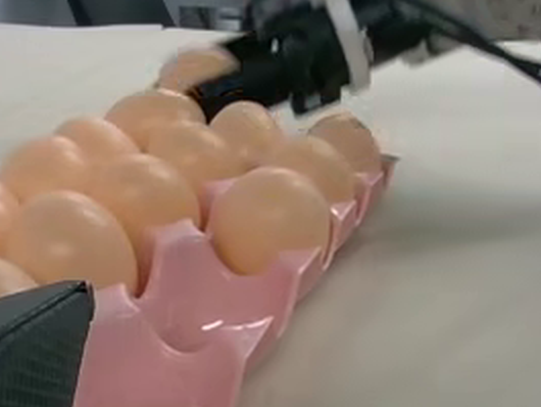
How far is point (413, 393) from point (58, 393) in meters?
0.186

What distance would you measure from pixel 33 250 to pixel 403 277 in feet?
0.509

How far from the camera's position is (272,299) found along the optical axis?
0.244 m

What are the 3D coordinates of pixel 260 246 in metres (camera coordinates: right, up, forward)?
(-0.003, -0.014, 0.262)

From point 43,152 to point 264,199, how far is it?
81mm

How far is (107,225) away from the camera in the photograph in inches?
9.53

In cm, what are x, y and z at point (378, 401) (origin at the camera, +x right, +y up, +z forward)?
(3.5, -6.4, 25.2)

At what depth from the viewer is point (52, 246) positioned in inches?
9.19

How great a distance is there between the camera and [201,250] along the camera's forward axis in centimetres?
25.2

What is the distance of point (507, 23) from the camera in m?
0.386

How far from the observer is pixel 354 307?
12.06 inches

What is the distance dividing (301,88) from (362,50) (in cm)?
3.3

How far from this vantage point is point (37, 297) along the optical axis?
93mm

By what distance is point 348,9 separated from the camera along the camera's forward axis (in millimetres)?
369

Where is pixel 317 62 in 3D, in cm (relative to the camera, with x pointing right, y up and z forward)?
(2.2, 6.4, 37.1)

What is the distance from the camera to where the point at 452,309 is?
30.3cm

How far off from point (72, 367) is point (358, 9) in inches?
12.14

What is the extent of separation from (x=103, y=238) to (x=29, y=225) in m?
0.021
